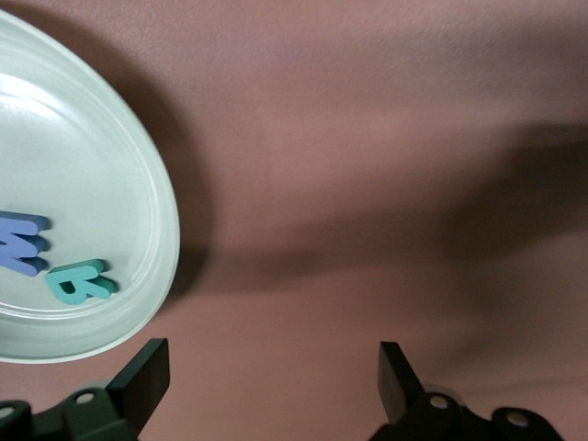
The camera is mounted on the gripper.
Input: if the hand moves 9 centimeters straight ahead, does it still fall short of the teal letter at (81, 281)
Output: no
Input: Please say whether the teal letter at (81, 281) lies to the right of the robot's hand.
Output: no
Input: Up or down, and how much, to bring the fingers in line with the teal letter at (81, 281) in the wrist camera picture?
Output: 2.3 centimeters up
